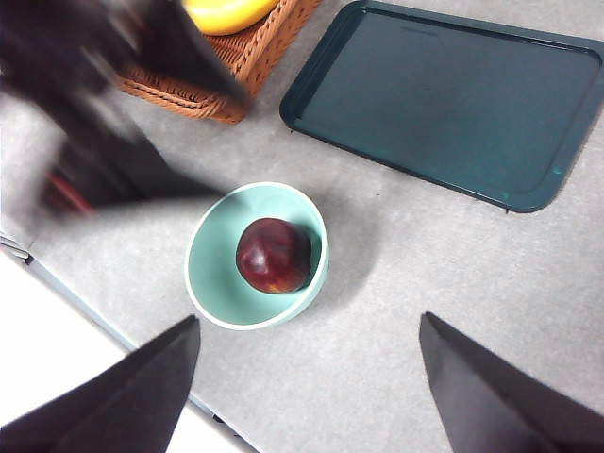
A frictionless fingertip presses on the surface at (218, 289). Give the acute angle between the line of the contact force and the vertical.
Roughly 72 degrees.
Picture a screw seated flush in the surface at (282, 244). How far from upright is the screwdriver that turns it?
Roughly 44 degrees.
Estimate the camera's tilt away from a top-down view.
Roughly 30 degrees.
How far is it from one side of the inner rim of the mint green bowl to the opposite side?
Roughly 10.3 cm.
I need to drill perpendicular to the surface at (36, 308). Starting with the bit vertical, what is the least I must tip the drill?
Roughly 0 degrees.
